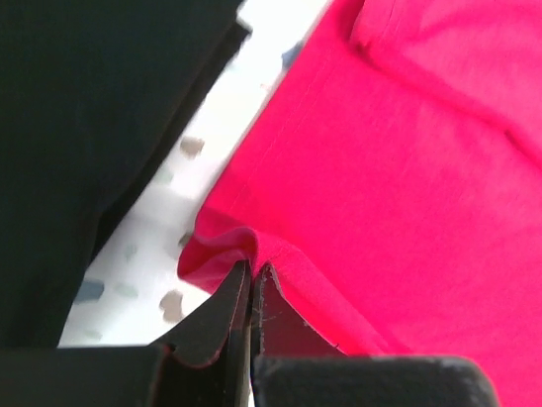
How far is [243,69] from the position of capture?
17.4cm

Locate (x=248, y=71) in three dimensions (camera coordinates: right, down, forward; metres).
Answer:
(-0.010, -0.059, 0.174)

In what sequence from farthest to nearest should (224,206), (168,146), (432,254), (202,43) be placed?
(432,254) > (224,206) > (168,146) > (202,43)

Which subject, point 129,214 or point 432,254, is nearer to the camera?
point 129,214

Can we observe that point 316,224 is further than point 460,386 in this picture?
Yes

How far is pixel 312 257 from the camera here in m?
0.203

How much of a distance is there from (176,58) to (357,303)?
0.162m

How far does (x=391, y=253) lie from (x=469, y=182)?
61 millimetres

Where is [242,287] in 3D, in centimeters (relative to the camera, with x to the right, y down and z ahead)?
(-0.8, 2.5, 11.3)

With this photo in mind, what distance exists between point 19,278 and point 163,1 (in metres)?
0.091

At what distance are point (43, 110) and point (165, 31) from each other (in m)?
0.041

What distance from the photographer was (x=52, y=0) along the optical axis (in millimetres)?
103

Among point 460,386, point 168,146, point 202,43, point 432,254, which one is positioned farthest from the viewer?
point 432,254

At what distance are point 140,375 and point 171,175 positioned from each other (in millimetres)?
148

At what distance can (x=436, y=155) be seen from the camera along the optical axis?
210 millimetres

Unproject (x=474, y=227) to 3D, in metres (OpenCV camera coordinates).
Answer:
(0.122, 0.014, 0.228)

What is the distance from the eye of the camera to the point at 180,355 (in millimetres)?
66

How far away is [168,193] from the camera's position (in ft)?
0.576

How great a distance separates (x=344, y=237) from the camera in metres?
0.206

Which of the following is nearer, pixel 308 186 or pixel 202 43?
pixel 202 43

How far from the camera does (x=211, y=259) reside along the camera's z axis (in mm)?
170

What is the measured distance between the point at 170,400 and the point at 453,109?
0.210 metres

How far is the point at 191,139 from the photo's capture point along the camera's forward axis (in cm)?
17.3
